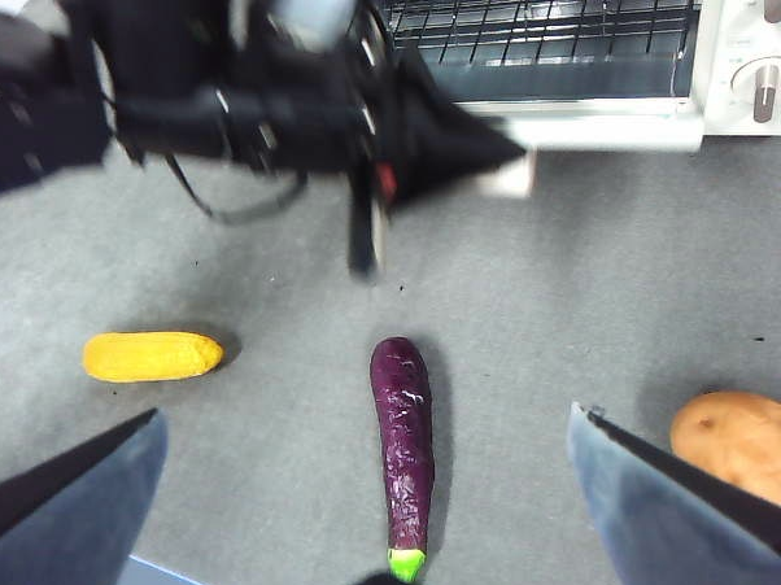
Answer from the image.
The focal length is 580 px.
Lateral shift needed to align the end effector with the corn cob located at (152, 356)? Left 183 mm.
Which way should you move, and how far in each direction, so you point directly at the brown potato located at (731, 442)? Right 184 mm, down 102 mm.
Along the approach axis, how far is the corn cob located at (152, 356) ahead of the jaws? 320 mm.
